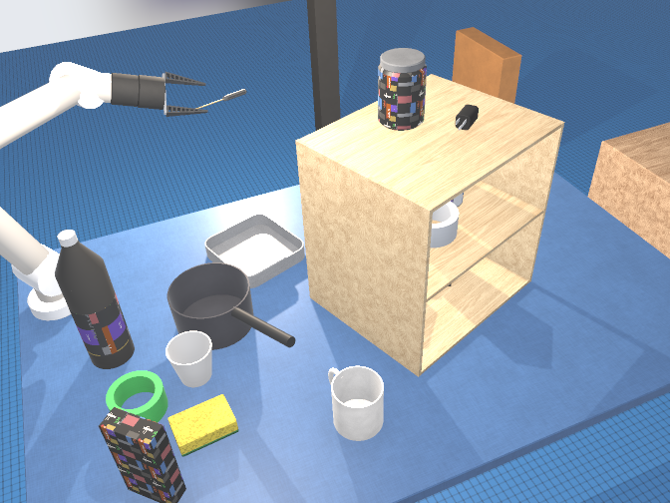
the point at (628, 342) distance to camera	1.27 metres
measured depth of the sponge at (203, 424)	1.12 metres
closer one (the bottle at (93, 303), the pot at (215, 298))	the bottle
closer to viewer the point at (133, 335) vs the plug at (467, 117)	the plug at (467, 117)
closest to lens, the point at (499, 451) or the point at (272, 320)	the point at (499, 451)
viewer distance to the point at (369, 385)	1.15 metres
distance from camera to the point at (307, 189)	1.21 metres
